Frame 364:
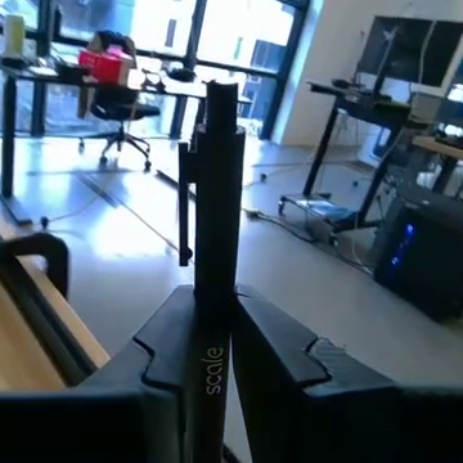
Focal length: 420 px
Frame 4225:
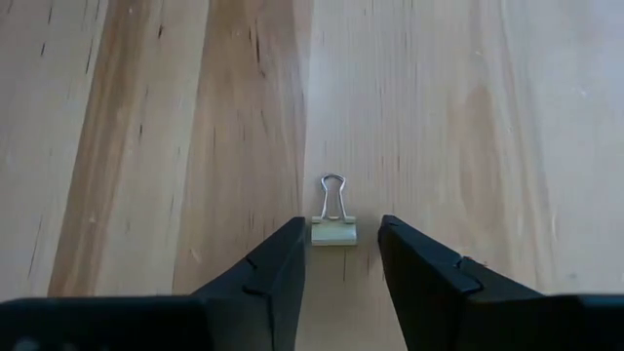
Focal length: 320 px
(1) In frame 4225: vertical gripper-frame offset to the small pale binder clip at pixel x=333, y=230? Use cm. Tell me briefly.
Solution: Moving 0.2 cm up aligns it.
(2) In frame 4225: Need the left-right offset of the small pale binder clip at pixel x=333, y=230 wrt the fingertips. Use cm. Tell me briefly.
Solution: Roughly 0.5 cm to the left for the small pale binder clip at pixel x=333, y=230.
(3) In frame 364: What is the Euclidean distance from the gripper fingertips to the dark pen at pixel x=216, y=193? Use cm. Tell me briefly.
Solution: Roughly 3.2 cm.
